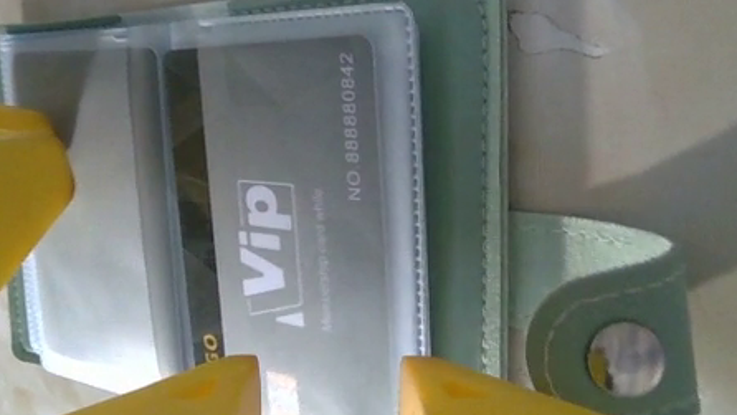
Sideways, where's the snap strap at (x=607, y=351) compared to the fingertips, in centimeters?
The left/right gap between the gripper fingers and the snap strap at (x=607, y=351) measures 4 cm right.
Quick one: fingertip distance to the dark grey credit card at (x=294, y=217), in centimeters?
Distance from the claw tips to the dark grey credit card at (x=294, y=217) is estimated at 4 cm.
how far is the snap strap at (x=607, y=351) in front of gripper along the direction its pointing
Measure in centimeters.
The approach depth from the fingertips to the snap strap at (x=607, y=351) is about 1 cm.
